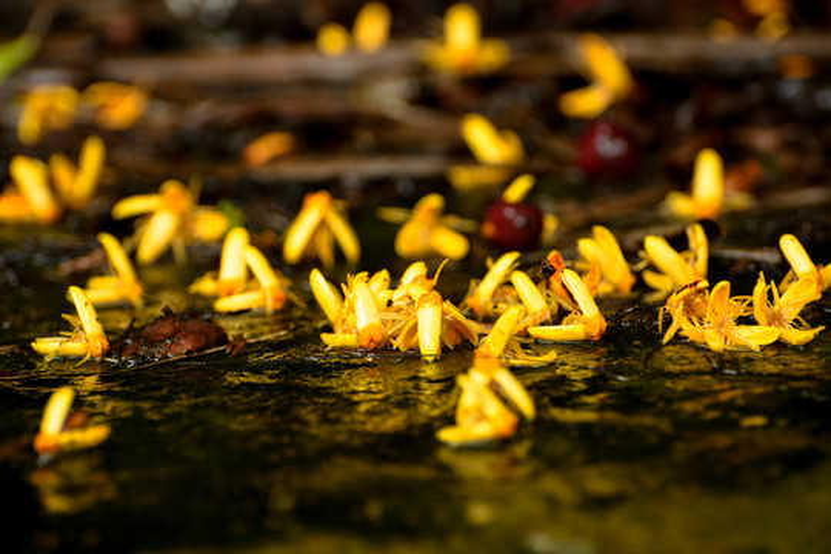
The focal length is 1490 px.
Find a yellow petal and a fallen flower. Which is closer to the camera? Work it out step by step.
Yellow petal: pixel (88, 171), depth ≈ 26.3 cm
Fallen flower: pixel (171, 220), depth ≈ 22.5 cm
Compare the depths: 22.5 < 26.3
Closer to the camera: fallen flower
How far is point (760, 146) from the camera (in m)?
0.294
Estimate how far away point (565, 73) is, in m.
0.313
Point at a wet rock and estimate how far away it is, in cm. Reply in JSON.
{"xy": [173, 339], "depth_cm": 17.6}
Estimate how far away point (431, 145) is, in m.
0.302
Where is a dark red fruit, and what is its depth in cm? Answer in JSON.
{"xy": [513, 225], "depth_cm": 21.9}
